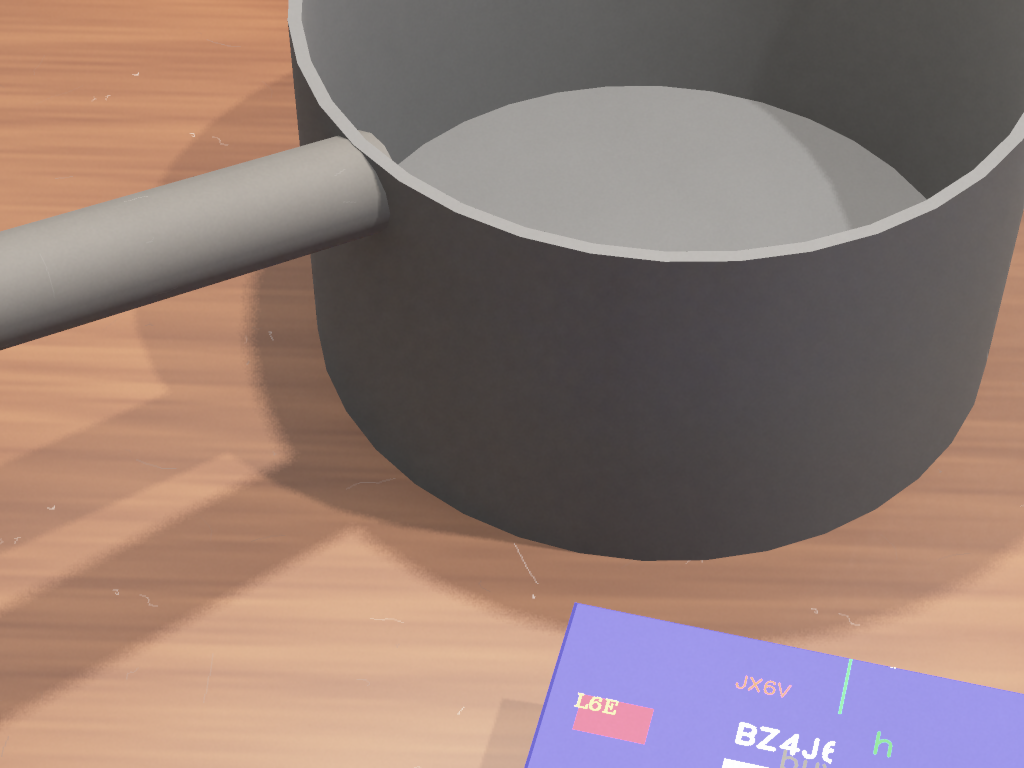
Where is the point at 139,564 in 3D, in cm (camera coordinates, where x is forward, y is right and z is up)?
(58.8, -8.3, -4.0)

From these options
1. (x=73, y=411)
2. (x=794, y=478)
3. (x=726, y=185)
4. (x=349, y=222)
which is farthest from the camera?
(x=726, y=185)

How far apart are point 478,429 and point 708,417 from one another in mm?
53

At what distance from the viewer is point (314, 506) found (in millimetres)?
601

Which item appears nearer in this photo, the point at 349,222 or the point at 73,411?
the point at 349,222

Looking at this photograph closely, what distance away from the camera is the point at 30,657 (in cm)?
57.0

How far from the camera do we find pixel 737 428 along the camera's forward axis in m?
0.56

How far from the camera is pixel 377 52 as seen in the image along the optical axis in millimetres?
645

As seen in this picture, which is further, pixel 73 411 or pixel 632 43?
pixel 632 43

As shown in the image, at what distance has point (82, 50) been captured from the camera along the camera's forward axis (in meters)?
0.71

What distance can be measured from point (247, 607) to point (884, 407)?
147 mm

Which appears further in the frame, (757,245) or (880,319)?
(757,245)

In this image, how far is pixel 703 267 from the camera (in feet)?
1.71

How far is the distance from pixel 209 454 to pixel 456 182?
4.21 inches

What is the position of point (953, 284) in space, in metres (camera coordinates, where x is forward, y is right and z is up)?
(0.559, 0.094, 0.021)

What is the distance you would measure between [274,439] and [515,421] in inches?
2.93

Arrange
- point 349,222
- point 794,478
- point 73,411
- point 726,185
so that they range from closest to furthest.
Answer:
point 349,222 < point 794,478 < point 73,411 < point 726,185

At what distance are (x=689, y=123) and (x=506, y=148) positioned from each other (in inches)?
1.94

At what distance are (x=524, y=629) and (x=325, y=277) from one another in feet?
0.31

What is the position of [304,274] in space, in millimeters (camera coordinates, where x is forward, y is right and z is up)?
(654, -52, 27)

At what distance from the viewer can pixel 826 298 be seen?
0.54 meters

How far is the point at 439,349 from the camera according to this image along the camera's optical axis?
56.5cm

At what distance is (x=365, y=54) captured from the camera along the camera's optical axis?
64.0 centimetres
